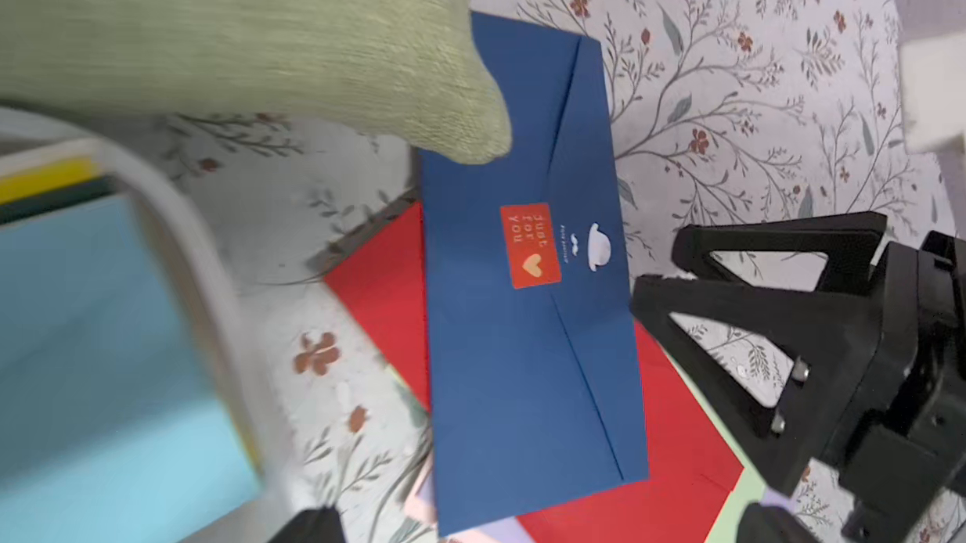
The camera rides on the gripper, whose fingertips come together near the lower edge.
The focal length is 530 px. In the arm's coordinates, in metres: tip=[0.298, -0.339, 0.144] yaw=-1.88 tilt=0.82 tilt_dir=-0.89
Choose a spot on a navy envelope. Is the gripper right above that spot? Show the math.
Navy envelope: at (531, 357)
Spot straight below the gripper: (387, 434)
Offset right in the image ≈ 0.062 m
Offset up in the image ≈ 0.027 m
Image right, in the arm's axes = (cos(yaw), sin(yaw)) = (cos(-1.88), sin(-1.88)) = (-0.304, -0.953)
Image up, in the arm's axes = (-sin(yaw), cos(yaw)) = (0.953, -0.304)
Move = offset right × image right + offset up × image up = 0.062 × (-0.304, -0.953) + 0.027 × (0.953, -0.304) = (0.007, -0.067) m
New position = tip + move = (0.298, -0.339) + (0.007, -0.067) = (0.305, -0.406) m
Distance to move = √(0.007² + (-0.067)²) = 0.067 m
Lined up (within 0.02 m)? 0.067 ≥ 0.02, so no
